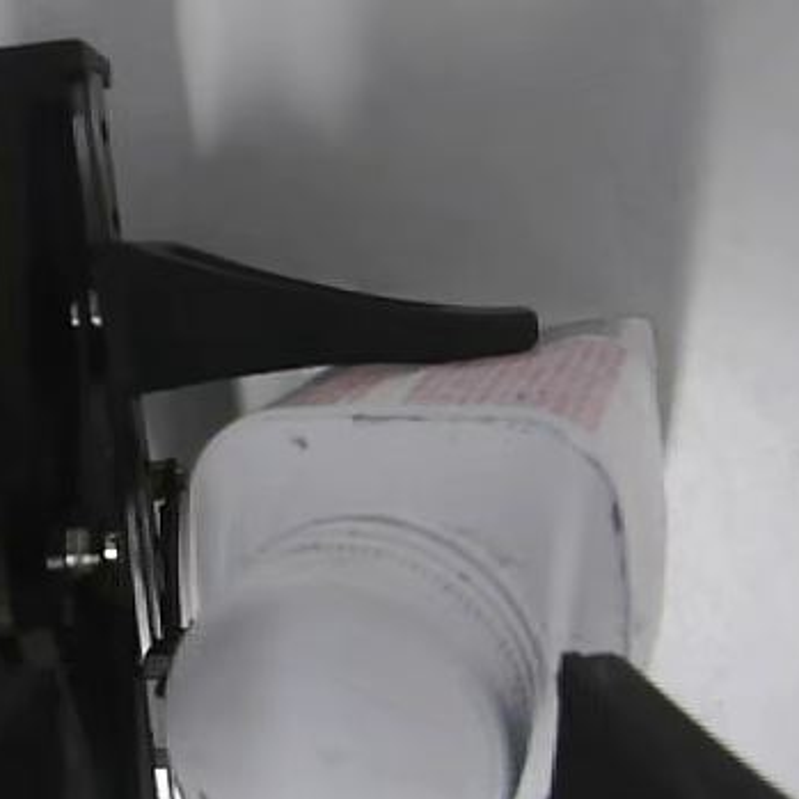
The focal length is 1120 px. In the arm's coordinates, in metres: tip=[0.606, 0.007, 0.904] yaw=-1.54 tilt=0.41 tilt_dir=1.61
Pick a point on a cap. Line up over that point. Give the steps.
Cap: pixel (351, 747)
Where the gripper would land: (311, 740)
Gap right in the image: about 0.005 m
Gap up in the image: about 0.000 m
Image right, in the arm's axes = (cos(yaw), sin(yaw)) = (cos(-1.54), sin(-1.54)) = (0.031, -1.000)
Image up, in the arm's axes = (-sin(yaw), cos(yaw)) = (1.000, 0.031)
Move = gap right * image right + gap up * image up = 0.005 * (0.031, -1.000) + 0.000 * (1.000, 0.031) = (0.000, -0.005) m
Target = tip + move = (0.606, 0.007) + (0.000, -0.005) = (0.606, 0.002) m
Length of the move = sqrt(0.000^2 + (-0.005)^2) = 0.005 m
Lined up already (within 0.02 m)? 0.005 < 0.02, so yes
